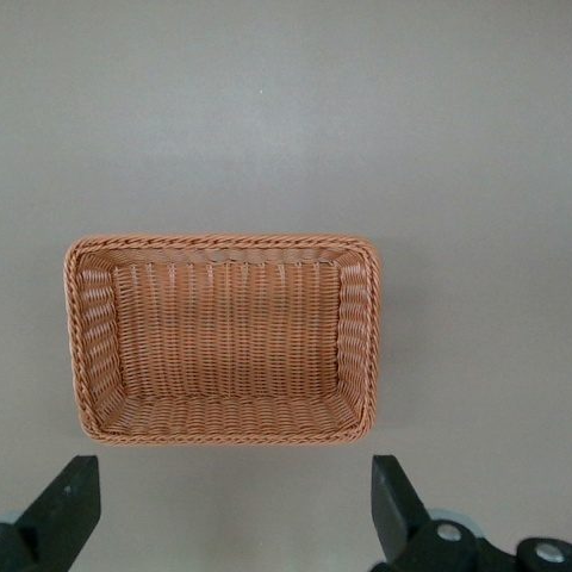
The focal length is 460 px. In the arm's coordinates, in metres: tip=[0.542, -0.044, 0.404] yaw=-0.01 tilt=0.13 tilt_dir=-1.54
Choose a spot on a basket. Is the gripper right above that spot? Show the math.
Basket: pixel (210, 339)
Where the gripper would land: (255, 270)
Gap right in the image ≈ -0.057 m
Gap up in the image ≈ -0.084 m
Image right, in the arm's axes = (cos(yaw), sin(yaw)) = (cos(-0.01), sin(-0.01)) = (1.000, -0.010)
Image up, in the arm's axes = (-sin(yaw), cos(yaw)) = (0.010, 1.000)
Move = gap right · image right + gap up · image up = -0.057 · (1.000, -0.010) + (-0.084) · (0.010, 1.000) = (-0.058, -0.083) m
Target = tip + move = (0.542, -0.044) + (-0.058, -0.083) = (0.484, -0.127) m
Distance to move = √((-0.058)² + (-0.083)²) = 0.101 m
Lined up (within 0.02 m)? 0.101 ≥ 0.02, so no
